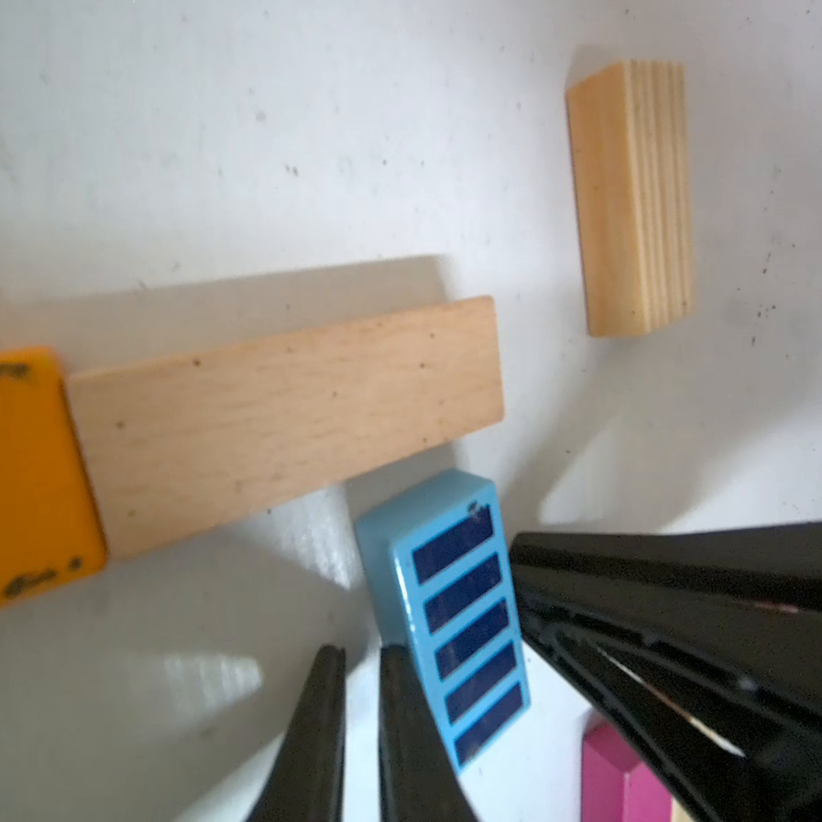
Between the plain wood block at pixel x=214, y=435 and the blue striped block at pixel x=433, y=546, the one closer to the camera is the plain wood block.
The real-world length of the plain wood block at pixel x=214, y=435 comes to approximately 7 cm.
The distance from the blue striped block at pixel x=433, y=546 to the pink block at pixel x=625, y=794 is 11 cm.
